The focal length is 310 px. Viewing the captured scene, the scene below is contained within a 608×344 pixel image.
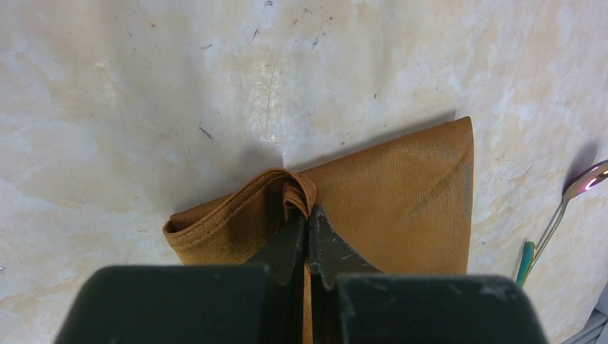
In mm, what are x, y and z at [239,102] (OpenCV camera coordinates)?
(-29, -29, 128)

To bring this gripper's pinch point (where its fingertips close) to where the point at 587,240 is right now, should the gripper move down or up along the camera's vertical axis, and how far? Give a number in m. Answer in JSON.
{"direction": "down", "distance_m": 0.059}

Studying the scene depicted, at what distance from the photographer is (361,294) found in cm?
3.2

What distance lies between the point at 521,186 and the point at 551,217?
7.8 centimetres

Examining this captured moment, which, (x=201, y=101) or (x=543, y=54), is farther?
(x=543, y=54)

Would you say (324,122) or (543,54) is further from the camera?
(543,54)

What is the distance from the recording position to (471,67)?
0.576 feet

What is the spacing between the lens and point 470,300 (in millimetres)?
31

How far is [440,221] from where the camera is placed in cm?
20.1

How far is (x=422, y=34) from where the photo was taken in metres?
0.153

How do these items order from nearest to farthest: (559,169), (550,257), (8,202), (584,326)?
(8,202)
(559,169)
(550,257)
(584,326)

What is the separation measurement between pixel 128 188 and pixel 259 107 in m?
0.061

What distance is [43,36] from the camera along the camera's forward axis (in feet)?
0.311

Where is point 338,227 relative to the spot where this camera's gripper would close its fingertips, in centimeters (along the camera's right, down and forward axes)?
(1.6, 1.1, 2.1)

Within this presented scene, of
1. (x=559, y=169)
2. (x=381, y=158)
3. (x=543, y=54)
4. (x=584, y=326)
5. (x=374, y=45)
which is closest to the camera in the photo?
(x=374, y=45)

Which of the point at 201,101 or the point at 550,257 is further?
the point at 550,257

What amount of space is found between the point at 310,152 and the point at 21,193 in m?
0.112

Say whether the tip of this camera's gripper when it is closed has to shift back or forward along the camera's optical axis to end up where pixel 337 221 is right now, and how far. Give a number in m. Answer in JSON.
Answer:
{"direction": "forward", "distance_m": 0.020}

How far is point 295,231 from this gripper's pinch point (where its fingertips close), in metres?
0.043

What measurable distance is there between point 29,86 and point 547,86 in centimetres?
28.1

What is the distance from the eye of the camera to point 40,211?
0.366 ft

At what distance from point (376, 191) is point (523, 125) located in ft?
0.427

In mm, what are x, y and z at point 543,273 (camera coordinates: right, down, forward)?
(254, 110, 332)

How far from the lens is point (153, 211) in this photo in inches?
5.08

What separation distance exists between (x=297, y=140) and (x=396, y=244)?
99mm

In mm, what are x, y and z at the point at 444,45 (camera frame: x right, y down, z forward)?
(71, -67, 162)

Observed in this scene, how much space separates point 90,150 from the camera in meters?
0.111
